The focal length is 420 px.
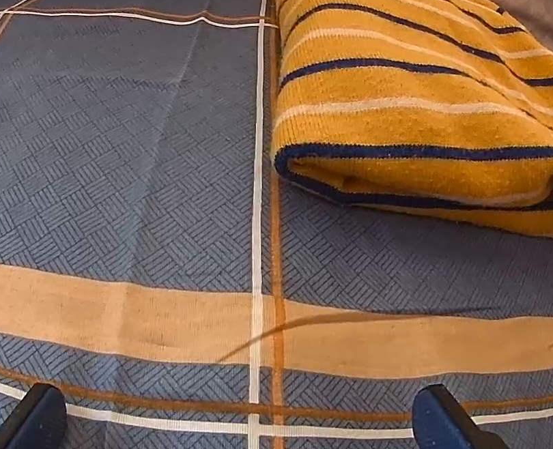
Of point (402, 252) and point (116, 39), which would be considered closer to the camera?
point (402, 252)

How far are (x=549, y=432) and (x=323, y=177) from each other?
0.477 feet

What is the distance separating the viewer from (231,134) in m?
0.188

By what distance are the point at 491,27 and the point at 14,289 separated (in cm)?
29.8

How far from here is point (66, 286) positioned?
128 millimetres

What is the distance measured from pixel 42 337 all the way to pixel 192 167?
0.298 feet

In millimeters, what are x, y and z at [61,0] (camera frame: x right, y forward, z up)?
(-150, 246, 168)

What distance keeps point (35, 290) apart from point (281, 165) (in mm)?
101

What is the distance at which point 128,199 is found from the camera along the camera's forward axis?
15.6 centimetres

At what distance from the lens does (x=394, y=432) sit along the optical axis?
12.0cm

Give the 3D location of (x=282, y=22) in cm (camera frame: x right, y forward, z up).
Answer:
(0.5, 22.0, 11.5)

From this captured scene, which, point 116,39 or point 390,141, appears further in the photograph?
point 116,39

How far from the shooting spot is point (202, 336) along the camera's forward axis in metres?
0.128

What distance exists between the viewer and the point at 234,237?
6.04 inches

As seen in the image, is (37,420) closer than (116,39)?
Yes

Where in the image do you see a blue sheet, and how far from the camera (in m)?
(79, 189), 0.154 m

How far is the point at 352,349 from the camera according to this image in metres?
0.137

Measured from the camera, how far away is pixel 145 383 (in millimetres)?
114
